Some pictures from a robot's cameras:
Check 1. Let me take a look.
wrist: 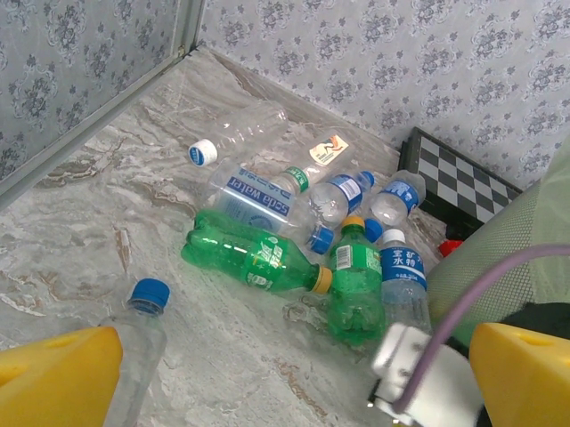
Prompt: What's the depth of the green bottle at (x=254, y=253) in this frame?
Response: roughly 348 millimetres

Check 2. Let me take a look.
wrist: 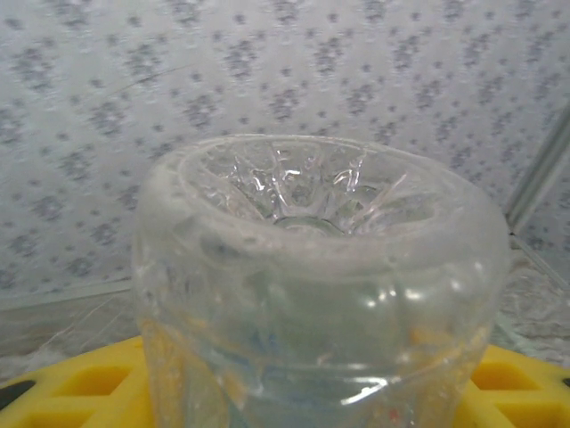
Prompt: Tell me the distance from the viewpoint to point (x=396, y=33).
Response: roughly 465 millimetres

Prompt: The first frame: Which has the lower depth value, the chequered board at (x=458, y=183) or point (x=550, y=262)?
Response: point (x=550, y=262)

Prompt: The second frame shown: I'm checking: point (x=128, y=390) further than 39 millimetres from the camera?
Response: yes

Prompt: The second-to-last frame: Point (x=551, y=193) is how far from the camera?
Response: roughly 294 millimetres

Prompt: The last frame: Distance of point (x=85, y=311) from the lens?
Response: roughly 564 millimetres

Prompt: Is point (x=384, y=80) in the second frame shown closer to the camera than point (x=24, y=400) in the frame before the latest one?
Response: no

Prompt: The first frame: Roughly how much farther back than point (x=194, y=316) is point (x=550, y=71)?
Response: roughly 228 millimetres

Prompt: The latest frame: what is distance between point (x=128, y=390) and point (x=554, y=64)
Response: roughly 740 millimetres

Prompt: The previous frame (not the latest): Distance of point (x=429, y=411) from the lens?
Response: roughly 220 millimetres

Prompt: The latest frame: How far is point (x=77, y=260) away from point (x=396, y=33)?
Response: roughly 596 millimetres

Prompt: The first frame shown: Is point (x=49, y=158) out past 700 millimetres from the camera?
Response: no

